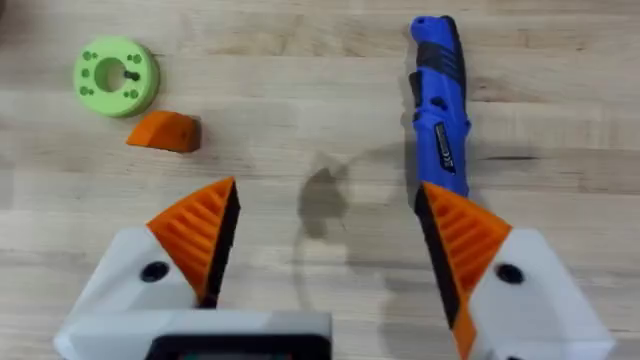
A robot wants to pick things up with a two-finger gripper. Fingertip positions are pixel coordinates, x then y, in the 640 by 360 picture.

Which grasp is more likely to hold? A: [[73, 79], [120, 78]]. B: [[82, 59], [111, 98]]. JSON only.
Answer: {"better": "A", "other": "finger_hits_object"}

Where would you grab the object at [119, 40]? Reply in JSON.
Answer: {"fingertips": [[103, 122], [120, 82]]}

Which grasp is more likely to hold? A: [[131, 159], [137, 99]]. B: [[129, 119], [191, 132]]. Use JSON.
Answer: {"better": "B", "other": "slips"}

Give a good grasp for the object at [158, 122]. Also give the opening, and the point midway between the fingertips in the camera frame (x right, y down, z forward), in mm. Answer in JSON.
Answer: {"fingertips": [[158, 161], [162, 101]], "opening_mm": 59, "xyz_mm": [-159, -42, 354]}

